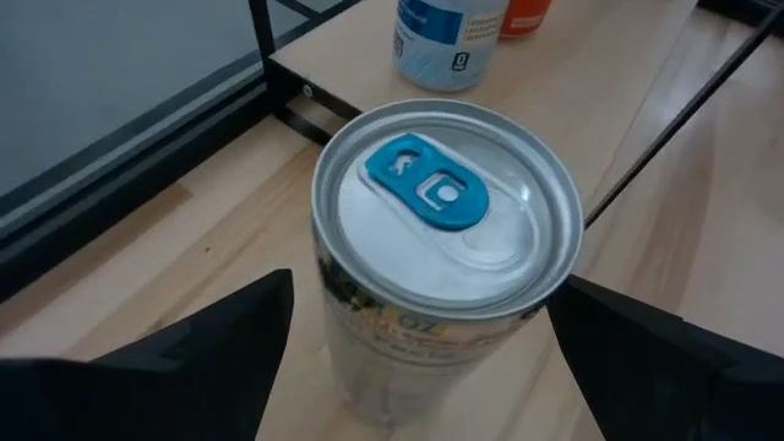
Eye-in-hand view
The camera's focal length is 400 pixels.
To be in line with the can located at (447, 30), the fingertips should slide 1.5 centimetres to the right.
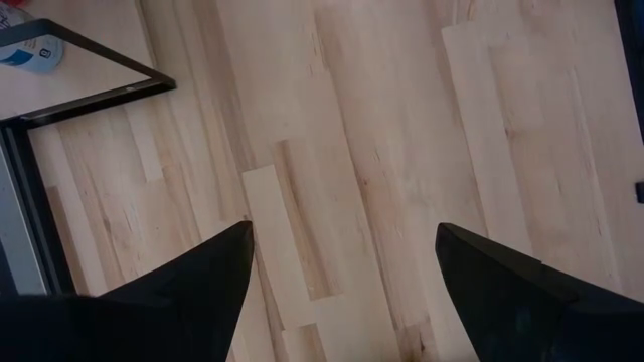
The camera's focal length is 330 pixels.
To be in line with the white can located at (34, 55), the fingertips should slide 30.1 centimetres to the left.
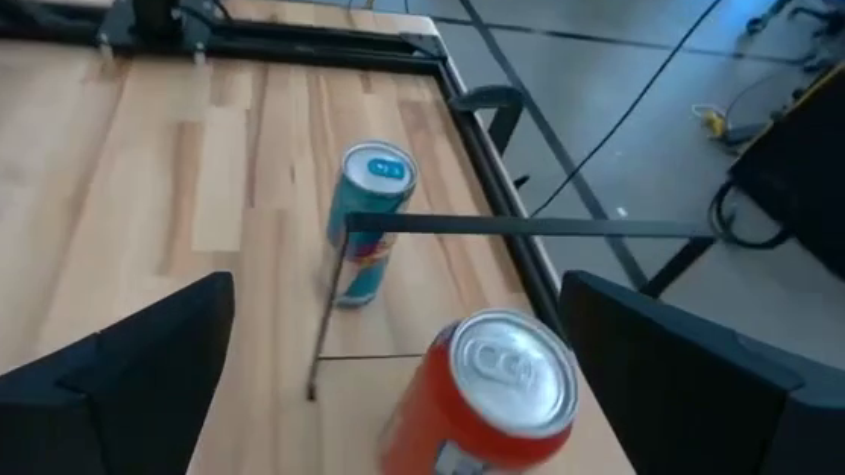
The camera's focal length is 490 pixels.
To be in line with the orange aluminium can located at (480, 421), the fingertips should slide 3.6 centimetres to the right.
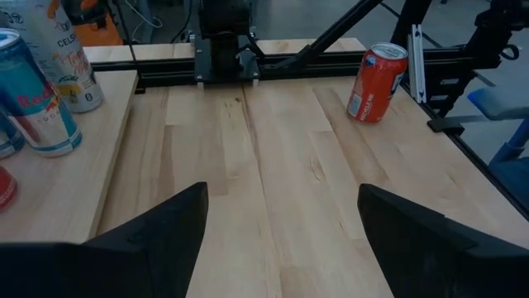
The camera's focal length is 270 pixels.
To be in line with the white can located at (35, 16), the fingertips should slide 26.9 centimetres to the left.
